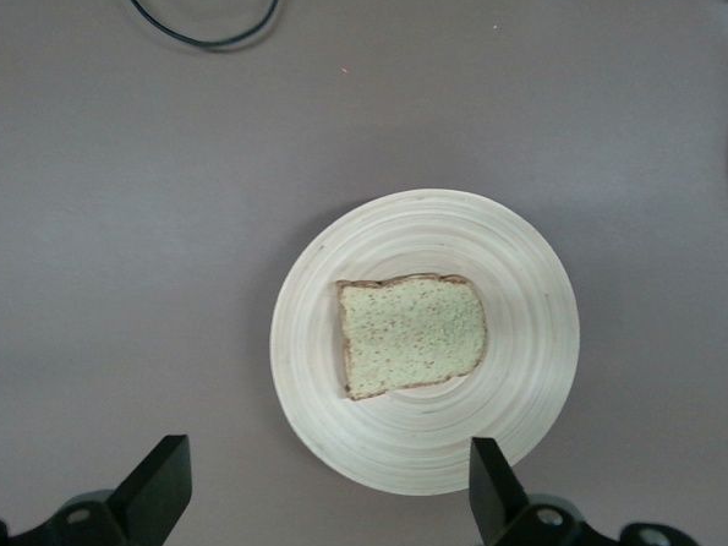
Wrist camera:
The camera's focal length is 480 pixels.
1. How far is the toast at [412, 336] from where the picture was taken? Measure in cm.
46.6cm.
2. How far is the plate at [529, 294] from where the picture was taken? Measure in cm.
47.8cm.
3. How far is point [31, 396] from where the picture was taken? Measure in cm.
45.8cm.
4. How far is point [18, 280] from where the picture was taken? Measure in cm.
44.7cm.
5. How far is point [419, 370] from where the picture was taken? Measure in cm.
47.0cm.
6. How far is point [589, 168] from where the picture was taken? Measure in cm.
49.7cm.
